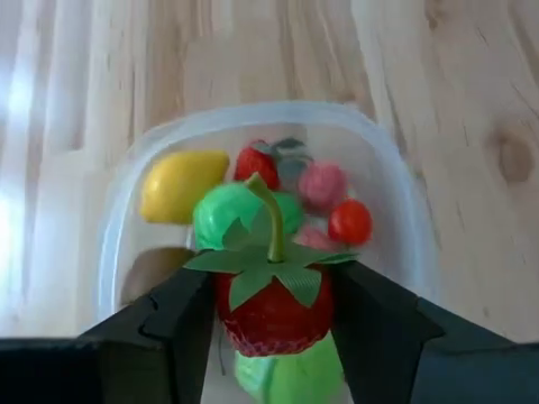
Planning a pinch grasp on the berry at [350, 220]: how wide is it? Answer in cm. Return JSON. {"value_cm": 2.2}
